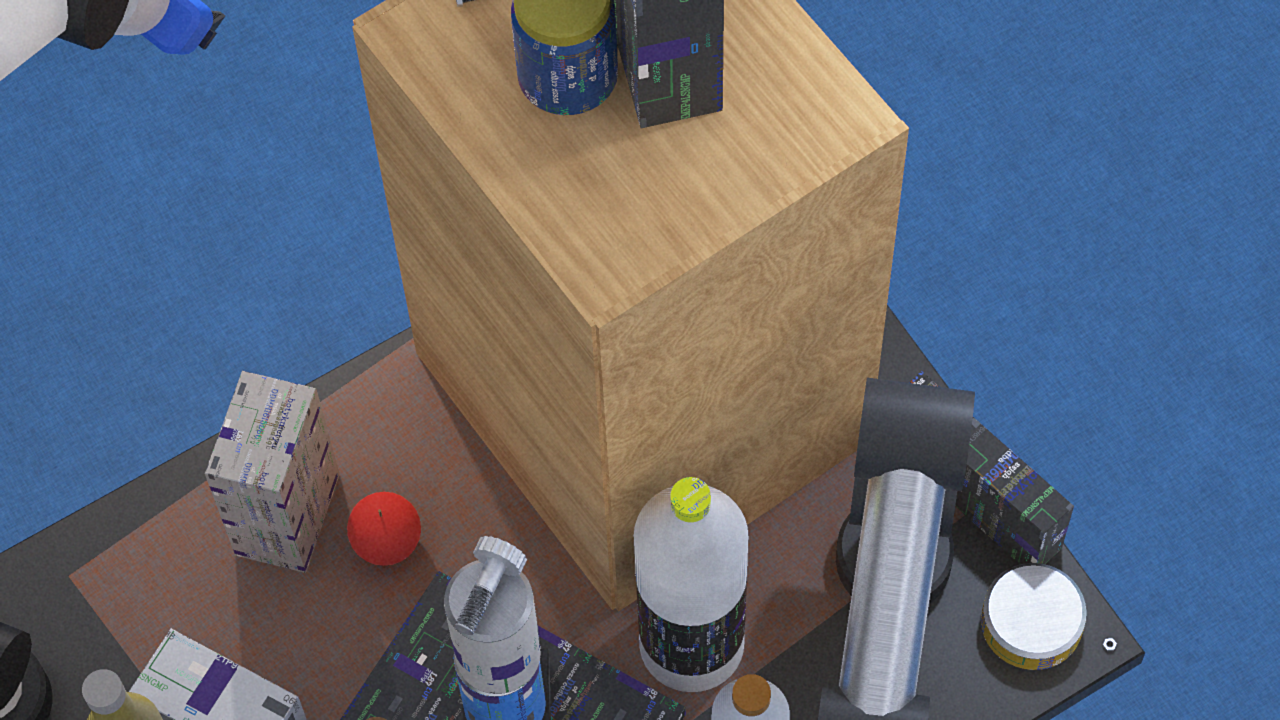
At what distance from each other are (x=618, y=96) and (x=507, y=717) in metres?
0.533

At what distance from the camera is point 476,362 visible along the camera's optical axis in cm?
240.9

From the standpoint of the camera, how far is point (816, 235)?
6.982 ft

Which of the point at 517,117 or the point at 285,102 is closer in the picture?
the point at 517,117

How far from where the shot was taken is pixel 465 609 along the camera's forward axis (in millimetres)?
2160

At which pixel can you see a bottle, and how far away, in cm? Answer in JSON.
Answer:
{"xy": [691, 585], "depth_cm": 225.4}

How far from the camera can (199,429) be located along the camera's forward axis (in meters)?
3.385

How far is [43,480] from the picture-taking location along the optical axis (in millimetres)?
3361

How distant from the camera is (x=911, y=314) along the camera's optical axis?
11.261ft

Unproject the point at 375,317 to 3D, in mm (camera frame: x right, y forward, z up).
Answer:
(-307, 3443, 49)

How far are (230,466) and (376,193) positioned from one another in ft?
3.865

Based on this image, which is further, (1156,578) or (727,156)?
(1156,578)

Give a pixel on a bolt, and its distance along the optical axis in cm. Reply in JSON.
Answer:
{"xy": [488, 578], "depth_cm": 216.8}

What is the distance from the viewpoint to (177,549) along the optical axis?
2530 millimetres

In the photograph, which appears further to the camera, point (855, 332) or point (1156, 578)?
point (1156, 578)

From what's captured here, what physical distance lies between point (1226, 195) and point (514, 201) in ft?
5.352

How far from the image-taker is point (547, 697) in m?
2.412

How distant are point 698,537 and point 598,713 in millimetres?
275

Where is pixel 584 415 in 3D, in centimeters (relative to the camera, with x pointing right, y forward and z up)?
(-4.1, 218.3, -4.1)
